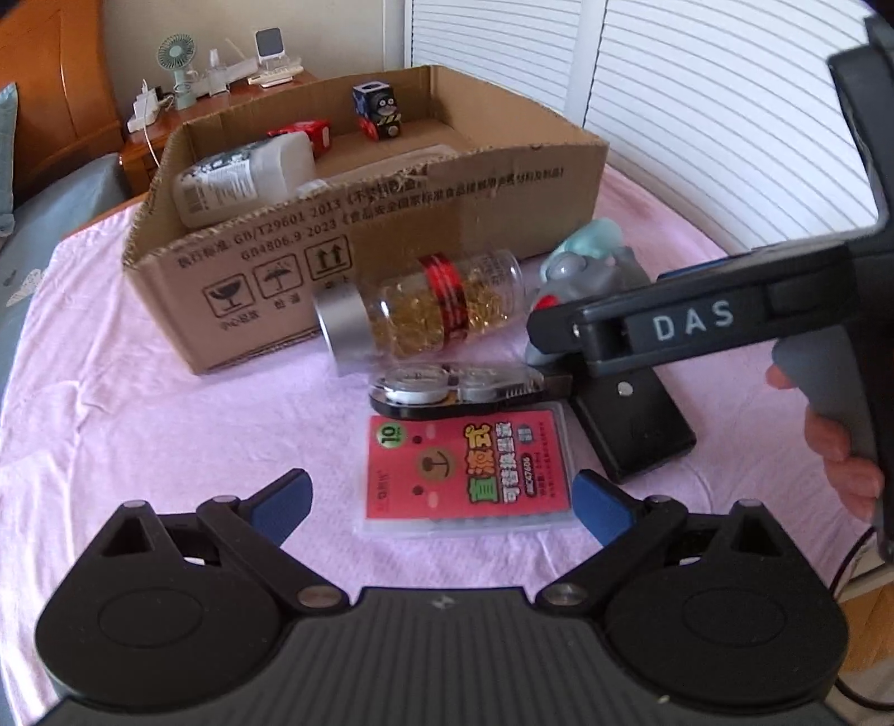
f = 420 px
Q1. Tell me the distance from the viewpoint to the brown cardboard box seen at [519, 185]. Use centimetres. Digits only.
A1. 18.9

Q2. What is the distance between the camera and the red card pack seen at [501, 464] (centimetres)? Digits only.
A2. 15.8

Q3. how far is it the toy seen at [374, 99] to the red card pack seen at [501, 464]
Use centimetres. Digits only.
A3. 31.2

Q4. Tell me the actual length of the red card pack seen at [501, 464]. Use centimetres. Digits only.
A4. 7.7

